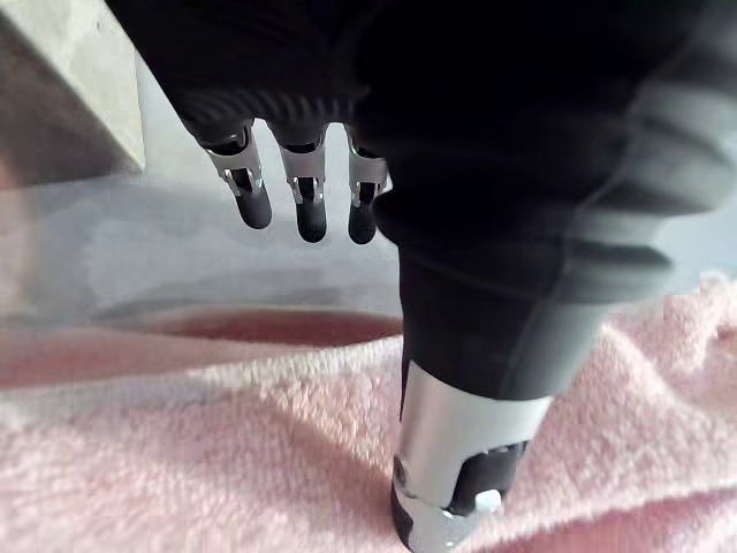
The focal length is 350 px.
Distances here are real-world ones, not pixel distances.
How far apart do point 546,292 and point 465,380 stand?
21 millimetres

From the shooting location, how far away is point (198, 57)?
0.07 metres

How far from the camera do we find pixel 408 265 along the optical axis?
0.06m

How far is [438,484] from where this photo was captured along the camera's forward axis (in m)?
0.08

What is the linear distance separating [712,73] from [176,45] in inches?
3.19

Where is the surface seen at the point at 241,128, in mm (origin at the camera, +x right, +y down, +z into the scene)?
(-42, -50, 108)

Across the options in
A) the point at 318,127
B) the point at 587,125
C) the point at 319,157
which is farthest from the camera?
the point at 319,157

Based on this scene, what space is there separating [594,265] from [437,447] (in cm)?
4.7

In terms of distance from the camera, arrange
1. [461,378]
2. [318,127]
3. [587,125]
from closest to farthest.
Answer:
[587,125], [461,378], [318,127]

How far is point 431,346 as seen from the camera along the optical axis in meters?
0.06

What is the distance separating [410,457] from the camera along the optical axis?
0.260 feet

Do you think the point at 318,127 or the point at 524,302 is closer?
the point at 524,302

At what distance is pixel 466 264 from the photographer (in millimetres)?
53

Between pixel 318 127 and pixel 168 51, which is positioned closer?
pixel 168 51

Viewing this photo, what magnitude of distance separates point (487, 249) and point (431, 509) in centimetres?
6.5

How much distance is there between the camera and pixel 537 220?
0.05m

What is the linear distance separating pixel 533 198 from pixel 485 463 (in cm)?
5.3

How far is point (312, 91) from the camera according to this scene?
0.228ft

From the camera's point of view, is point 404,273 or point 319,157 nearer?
point 404,273

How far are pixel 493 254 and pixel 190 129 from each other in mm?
96

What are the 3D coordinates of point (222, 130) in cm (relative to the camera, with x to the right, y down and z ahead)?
(-4.6, -4.6, 10.3)

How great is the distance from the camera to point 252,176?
14.5 cm

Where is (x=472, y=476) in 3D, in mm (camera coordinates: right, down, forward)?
(20, 40, 73)
